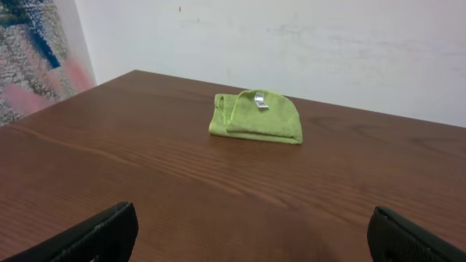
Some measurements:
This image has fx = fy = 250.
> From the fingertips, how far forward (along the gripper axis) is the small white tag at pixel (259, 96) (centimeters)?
40.5 centimeters
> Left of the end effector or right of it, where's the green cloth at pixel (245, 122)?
left
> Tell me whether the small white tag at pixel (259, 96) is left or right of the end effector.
right
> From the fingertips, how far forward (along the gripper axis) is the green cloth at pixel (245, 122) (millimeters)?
342 millimeters
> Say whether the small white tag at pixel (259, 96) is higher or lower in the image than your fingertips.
higher
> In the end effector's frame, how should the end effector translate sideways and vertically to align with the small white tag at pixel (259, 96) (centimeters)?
right 1.4 centimeters, then down 9.3 centimeters
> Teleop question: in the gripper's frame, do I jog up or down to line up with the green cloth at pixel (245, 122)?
down
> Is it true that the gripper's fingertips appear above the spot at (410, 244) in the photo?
yes
